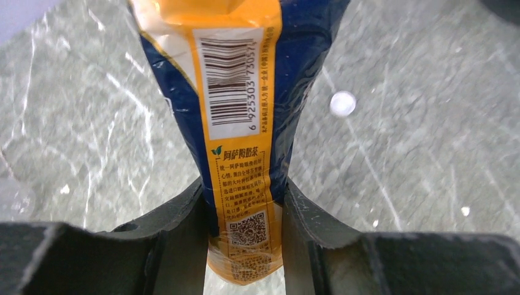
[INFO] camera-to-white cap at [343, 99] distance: 13.4 inches
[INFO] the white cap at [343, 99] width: 1.3 inches
